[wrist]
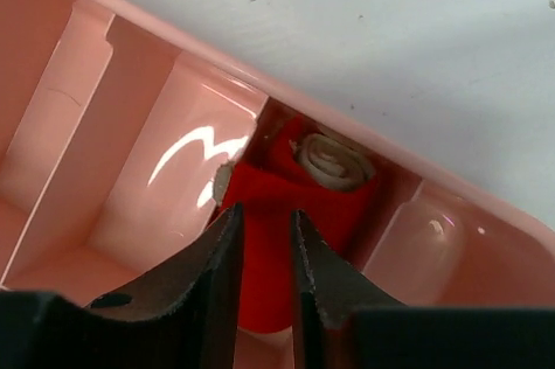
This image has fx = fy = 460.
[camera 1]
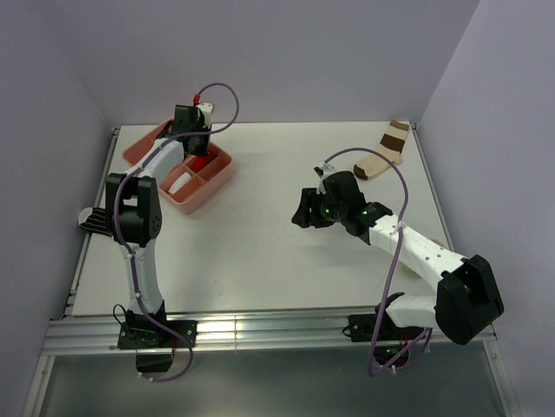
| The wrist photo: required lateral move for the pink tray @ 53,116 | Left. |
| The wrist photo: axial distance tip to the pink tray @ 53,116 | 8.8 centimeters. |
